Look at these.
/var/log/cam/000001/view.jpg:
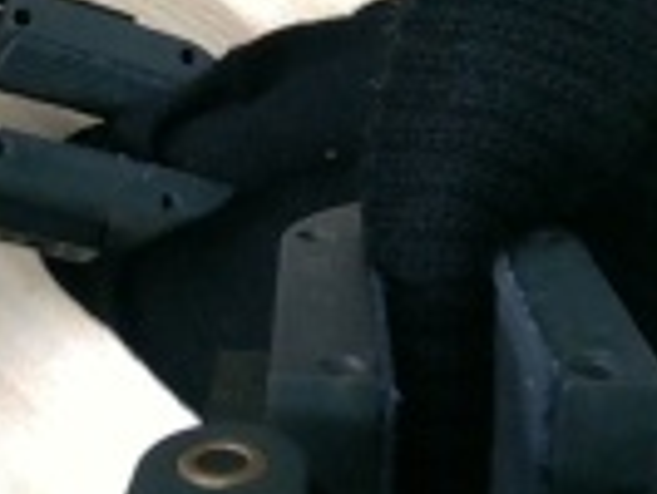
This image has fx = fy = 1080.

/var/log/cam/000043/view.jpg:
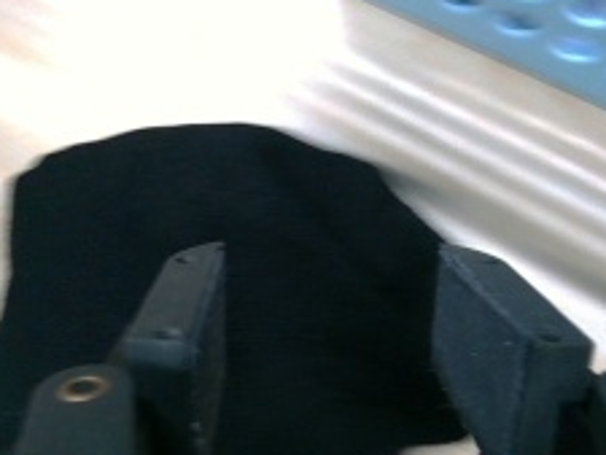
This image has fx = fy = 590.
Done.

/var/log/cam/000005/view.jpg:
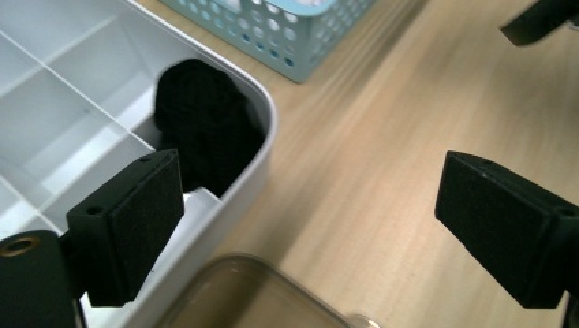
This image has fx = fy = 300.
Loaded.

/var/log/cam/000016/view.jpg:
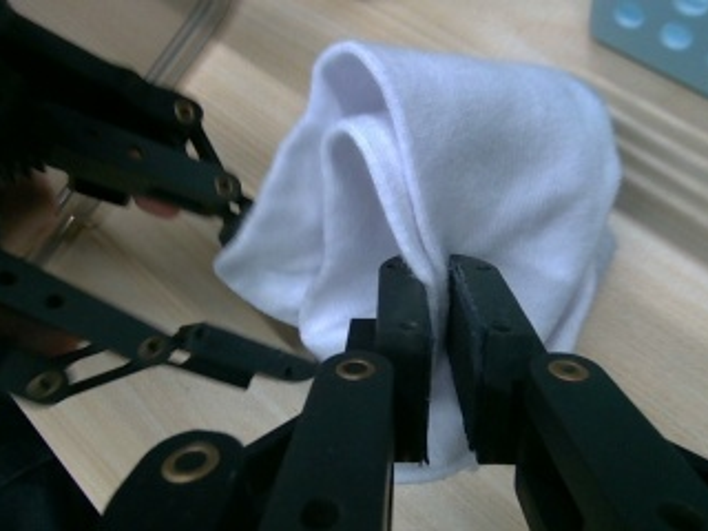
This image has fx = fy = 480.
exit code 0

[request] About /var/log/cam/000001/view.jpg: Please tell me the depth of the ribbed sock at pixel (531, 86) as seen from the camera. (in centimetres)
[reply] 9.4 centimeters
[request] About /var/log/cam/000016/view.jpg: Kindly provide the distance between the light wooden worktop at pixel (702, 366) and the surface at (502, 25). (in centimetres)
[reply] 13.3 centimeters
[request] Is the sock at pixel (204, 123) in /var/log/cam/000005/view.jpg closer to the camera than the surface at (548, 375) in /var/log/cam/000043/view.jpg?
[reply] Nope
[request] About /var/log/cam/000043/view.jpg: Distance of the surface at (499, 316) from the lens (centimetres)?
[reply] 7.8 centimeters
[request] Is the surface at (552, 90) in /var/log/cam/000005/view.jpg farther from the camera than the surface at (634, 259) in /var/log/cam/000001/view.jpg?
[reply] Yep
